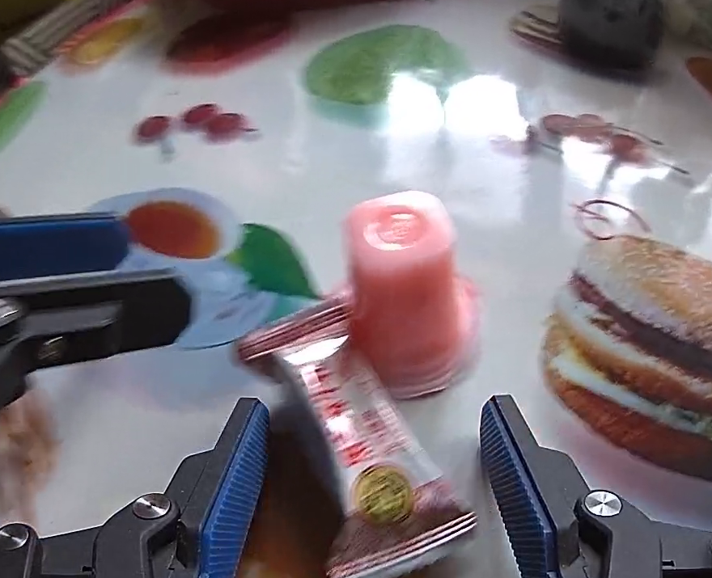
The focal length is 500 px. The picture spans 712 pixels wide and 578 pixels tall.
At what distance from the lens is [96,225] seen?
0.138m

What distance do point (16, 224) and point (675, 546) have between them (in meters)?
0.175

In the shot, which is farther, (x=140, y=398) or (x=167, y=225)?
(x=167, y=225)

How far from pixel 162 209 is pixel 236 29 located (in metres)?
0.171

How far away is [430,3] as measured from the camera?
288 millimetres

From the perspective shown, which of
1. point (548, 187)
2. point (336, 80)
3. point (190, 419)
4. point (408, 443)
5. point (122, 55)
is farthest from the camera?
point (122, 55)

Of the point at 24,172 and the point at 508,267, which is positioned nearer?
the point at 508,267

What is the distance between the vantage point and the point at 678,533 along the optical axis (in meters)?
0.067

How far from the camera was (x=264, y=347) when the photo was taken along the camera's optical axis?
0.125m

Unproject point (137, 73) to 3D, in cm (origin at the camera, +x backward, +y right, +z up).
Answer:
(-27.1, -13.8, 13.4)

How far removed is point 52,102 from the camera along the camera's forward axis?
0.883ft

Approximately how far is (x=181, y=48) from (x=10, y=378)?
0.278 m

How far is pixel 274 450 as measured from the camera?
12.8 cm

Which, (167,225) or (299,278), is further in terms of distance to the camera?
(167,225)

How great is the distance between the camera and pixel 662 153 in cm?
18.3

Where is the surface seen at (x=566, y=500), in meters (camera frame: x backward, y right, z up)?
(-0.077, 0.037, -0.038)

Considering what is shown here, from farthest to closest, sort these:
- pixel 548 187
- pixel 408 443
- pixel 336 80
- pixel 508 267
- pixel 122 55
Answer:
1. pixel 122 55
2. pixel 336 80
3. pixel 548 187
4. pixel 508 267
5. pixel 408 443

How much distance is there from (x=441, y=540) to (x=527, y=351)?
0.206 feet

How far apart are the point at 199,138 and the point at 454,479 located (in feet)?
0.601

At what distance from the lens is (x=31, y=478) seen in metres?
0.127

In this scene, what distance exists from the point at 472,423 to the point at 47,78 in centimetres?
36.5

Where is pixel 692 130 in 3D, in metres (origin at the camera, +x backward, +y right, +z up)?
(-0.192, 0.162, 0.076)

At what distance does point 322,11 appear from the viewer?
0.293 meters
